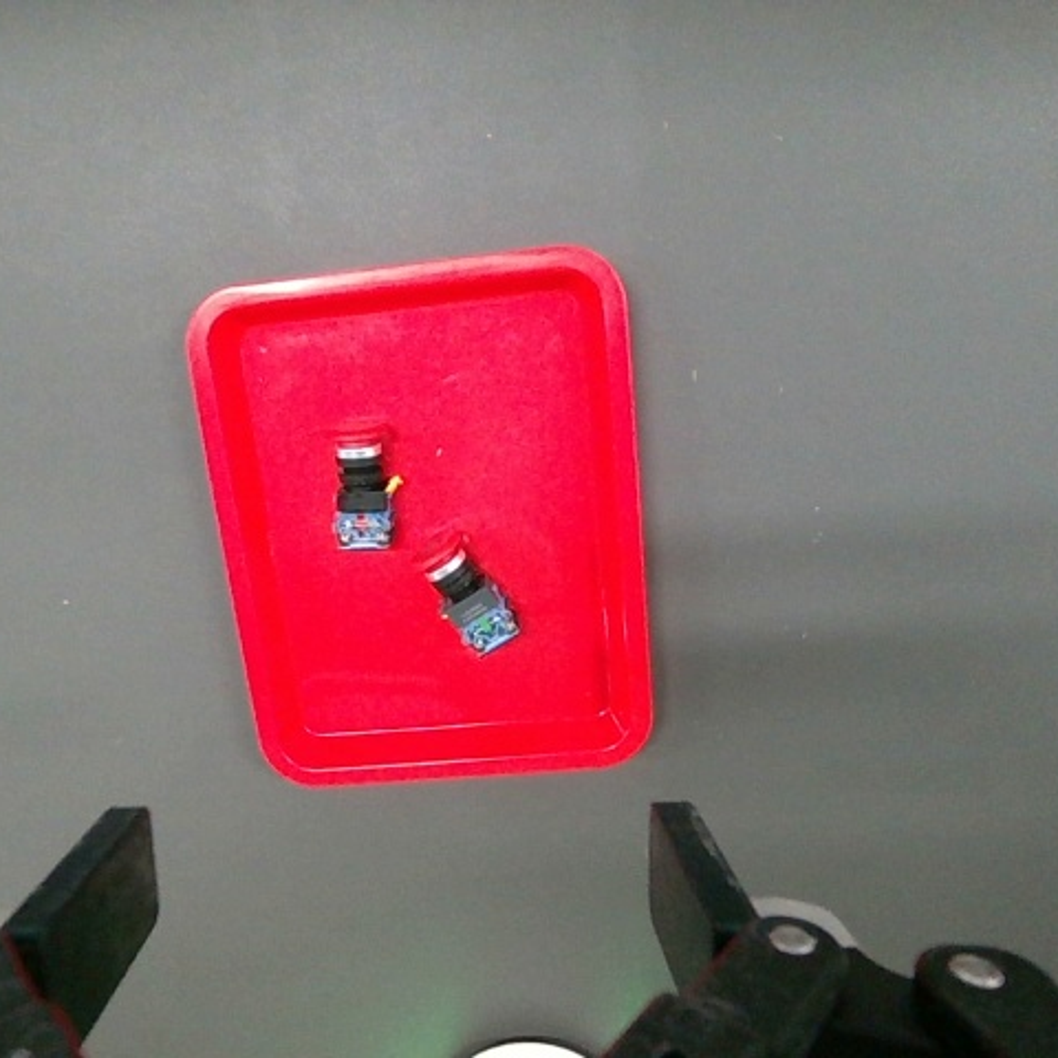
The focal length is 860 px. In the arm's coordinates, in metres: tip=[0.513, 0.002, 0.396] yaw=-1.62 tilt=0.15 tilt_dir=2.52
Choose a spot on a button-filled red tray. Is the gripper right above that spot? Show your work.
Button-filled red tray: pixel (342, 640)
Going straight down, the gripper lands at: (493, 500)
Error right in the picture ≈ -0.105 m
Error up in the picture ≈ -0.096 m
Picture right, in the arm's axes = (cos(yaw), sin(yaw)) = (cos(-1.62), sin(-1.62)) = (-0.049, -0.999)
Picture up, in the arm's axes = (-sin(yaw), cos(yaw)) = (0.999, -0.049)
Move = error right × picture right + error up × picture up = -0.105 × (-0.049, -0.999) + (-0.096) × (0.999, -0.049) = (-0.091, 0.110) m
Target = tip + move = (0.513, 0.002) + (-0.091, 0.110) = (0.422, 0.112) m
Distance to move = √((-0.091)² + 0.110²) = 0.143 m
Lined up (within 0.02 m)? 0.143 ≥ 0.02, so no
